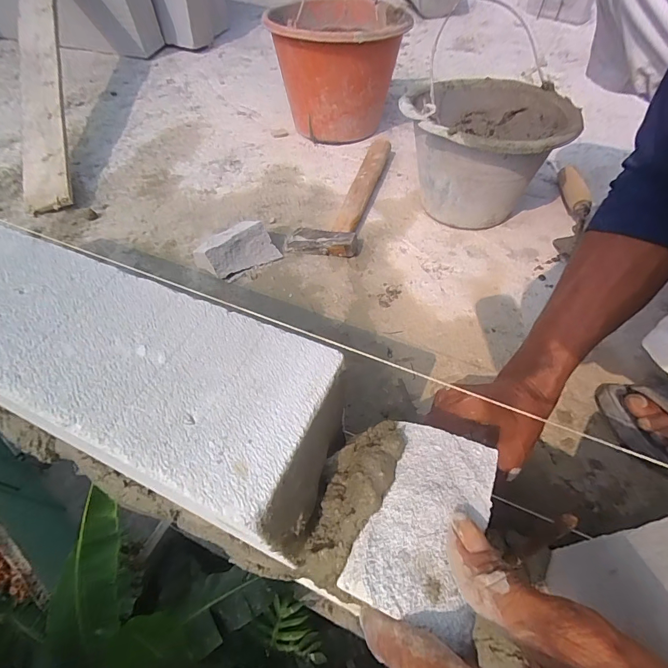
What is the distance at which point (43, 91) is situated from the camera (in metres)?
0.787

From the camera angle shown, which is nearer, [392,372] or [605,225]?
[605,225]

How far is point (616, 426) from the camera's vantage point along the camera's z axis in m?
0.407

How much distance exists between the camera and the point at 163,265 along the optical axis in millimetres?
615

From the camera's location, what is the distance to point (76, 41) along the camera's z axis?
116.5cm

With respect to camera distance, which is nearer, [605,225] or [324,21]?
[605,225]

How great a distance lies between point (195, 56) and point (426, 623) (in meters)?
1.473

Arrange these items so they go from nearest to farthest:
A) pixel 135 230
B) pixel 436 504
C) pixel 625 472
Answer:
pixel 436 504
pixel 625 472
pixel 135 230

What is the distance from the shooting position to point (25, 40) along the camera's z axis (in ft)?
2.752

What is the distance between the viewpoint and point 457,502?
0.639 feet

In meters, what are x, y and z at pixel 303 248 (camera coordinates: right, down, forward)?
(-0.049, -0.137, 0.614)

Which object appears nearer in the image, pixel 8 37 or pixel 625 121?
pixel 625 121

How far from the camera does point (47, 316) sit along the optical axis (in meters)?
0.236

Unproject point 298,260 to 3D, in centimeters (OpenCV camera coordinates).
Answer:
(-5.6, -11.7, 60.9)

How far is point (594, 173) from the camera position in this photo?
75.5 cm

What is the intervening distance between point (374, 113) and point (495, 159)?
15.97 inches

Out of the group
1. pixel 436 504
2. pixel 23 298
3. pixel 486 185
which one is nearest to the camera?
pixel 436 504

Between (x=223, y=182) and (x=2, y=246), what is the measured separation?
53.9 centimetres

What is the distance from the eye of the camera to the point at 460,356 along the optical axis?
48.9 centimetres

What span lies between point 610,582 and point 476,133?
19.58 inches

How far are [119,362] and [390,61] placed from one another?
802 mm

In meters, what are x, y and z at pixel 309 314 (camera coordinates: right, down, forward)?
(-0.035, -0.027, 0.537)

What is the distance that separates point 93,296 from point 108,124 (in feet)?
3.028
